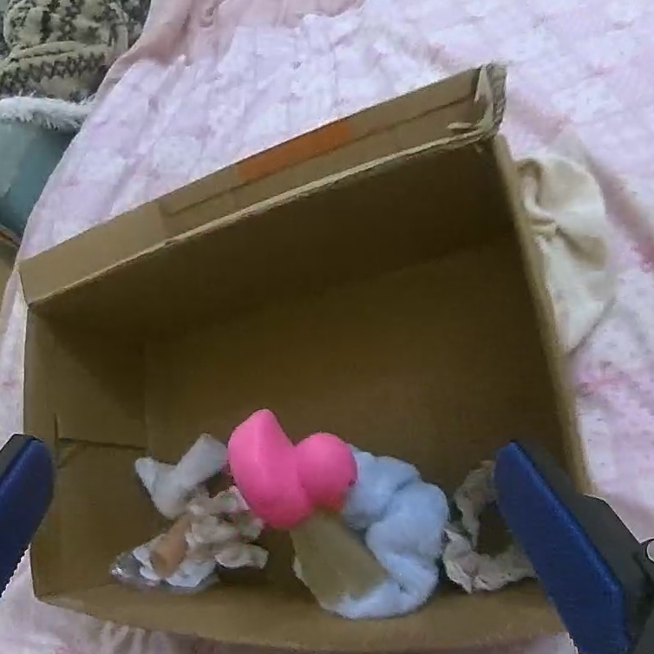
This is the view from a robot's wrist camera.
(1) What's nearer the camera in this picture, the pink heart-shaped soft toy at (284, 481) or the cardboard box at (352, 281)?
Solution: the pink heart-shaped soft toy
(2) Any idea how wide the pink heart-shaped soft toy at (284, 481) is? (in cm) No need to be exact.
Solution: about 5 cm
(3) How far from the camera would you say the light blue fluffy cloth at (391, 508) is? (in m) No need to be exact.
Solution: about 0.20 m
